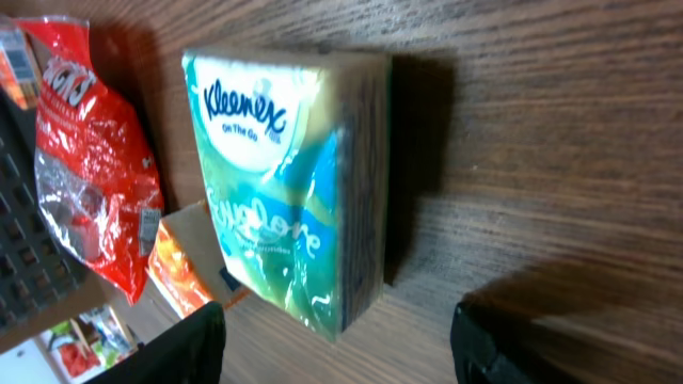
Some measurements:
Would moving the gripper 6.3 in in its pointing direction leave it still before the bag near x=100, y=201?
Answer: no
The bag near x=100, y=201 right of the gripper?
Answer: no
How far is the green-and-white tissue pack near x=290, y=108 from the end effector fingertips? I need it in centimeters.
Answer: 5.8 cm
